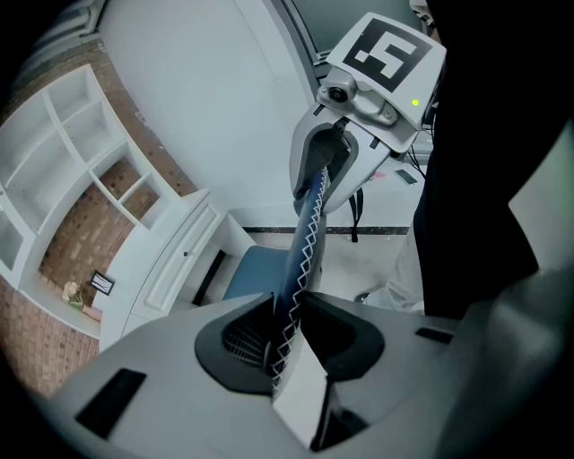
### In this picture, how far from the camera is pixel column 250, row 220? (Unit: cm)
128.1 cm

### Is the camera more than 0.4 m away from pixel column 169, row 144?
yes

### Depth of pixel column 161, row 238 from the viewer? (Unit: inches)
17.7 in

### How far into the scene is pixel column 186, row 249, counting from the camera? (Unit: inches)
19.3 in

